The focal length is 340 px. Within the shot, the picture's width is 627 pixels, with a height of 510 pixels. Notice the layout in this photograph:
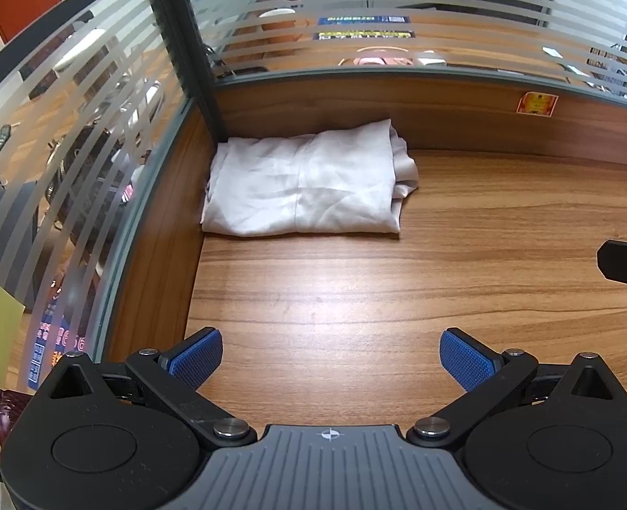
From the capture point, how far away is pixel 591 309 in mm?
304

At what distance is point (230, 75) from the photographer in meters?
0.37

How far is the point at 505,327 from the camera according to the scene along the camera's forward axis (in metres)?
0.32

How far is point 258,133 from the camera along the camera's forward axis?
16.83 inches

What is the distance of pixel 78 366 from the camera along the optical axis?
0.08 metres

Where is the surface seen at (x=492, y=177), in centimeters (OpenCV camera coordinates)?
(24.2, -10.6, 41.1)

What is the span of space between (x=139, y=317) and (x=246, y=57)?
30.5 cm

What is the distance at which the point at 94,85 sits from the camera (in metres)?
0.20

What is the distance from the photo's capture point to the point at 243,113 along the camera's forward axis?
15.78 inches

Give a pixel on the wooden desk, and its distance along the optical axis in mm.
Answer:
(416, 275), 356 mm

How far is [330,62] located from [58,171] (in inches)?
12.34

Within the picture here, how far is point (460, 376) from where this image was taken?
11.2 centimetres

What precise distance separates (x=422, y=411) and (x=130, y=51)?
0.43m

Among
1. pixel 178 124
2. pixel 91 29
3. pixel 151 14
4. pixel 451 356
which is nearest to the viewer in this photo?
pixel 451 356

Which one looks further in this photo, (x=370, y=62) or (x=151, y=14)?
(x=370, y=62)

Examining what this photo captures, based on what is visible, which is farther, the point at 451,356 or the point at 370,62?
the point at 370,62

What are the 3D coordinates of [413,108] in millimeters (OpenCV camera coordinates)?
(126, -187, 394)

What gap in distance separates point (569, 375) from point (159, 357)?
0.394 ft
